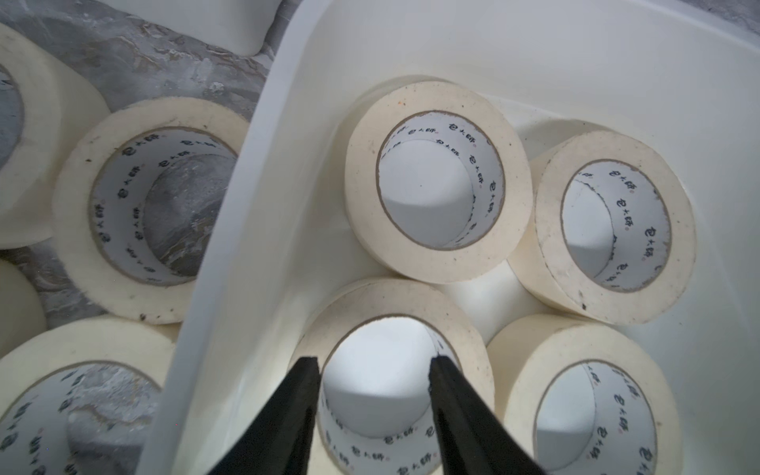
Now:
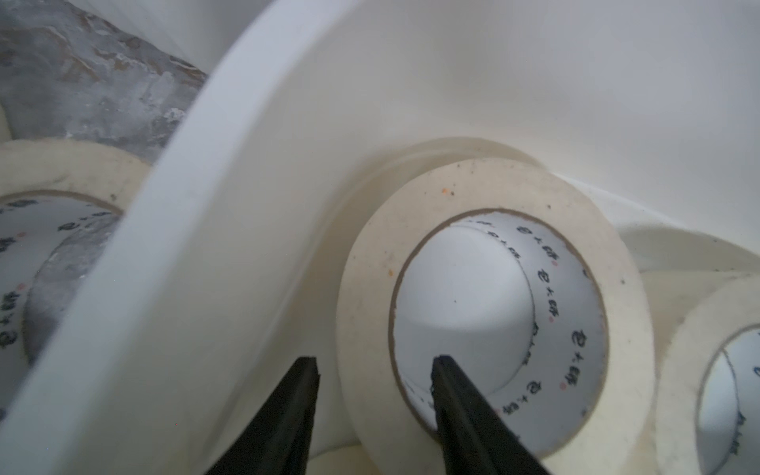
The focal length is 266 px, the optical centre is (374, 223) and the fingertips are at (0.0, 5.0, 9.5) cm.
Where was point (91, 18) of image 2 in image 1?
[147, 27]
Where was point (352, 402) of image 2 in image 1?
[362, 228]
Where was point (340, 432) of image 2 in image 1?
[362, 267]
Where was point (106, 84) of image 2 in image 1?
[166, 71]
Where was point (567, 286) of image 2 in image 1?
[482, 156]
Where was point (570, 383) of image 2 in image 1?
[489, 212]
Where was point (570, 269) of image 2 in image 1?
[481, 144]
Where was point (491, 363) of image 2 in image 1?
[448, 223]
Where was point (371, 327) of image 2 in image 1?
[366, 183]
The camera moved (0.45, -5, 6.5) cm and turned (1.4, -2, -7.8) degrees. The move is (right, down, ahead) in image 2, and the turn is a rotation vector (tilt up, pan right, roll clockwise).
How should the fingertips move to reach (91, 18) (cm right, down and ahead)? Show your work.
In image 1: (147, 27)
Lens distortion: small
Without the rotation = (147, 27) rotated by (-1.4, 2, 7.8) degrees = (193, 15)
Parallax in x = 193 - 91 = 102 px
Pixels from centre = 193 - 374 = -181 px
Depth = (focal length * move right - pixels from centre * move ahead) / parallax = (266 * 0.45 - (-181) * 6.5) / 102 = (119.7 - (-1176.5)) / 102 = 1296.2 / 102 = 12.7 cm
Right of the camera: about -13.6 cm
Down from the camera: about -9.2 cm
Offset = (right, down, depth) - fingertips = (-13.6, -9.2, 12.7) - (0.0, 5.0, 9.5) = (-13.6, -14.2, 3.2) cm
Between the fingers? no
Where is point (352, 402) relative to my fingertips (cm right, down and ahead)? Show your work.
In image 1: (362, 228)
Lens distortion: small
Without the rotation = (362, 228) rotated by (-1.4, 2, 7.8) degrees = (370, 233)
Parallax in y = 233 - 402 = -169 px
Pixels from centre = 233 - 223 = 10 px
Depth = (focal length * move down - pixels from centre * move ahead) / parallax = (266 * (-5) - 10 * 6.5) / (-169) = (-1330 - 65) / (-169) = -1395 / (-169) = 8.3 cm
Right of the camera: about -0.7 cm
Down from the camera: about 5.2 cm
Offset = (right, down, depth) - fingertips = (-0.7, 5.2, 8.3) - (0.0, 5.0, 9.5) = (-0.7, 0.2, -1.2) cm
Between the fingers? yes
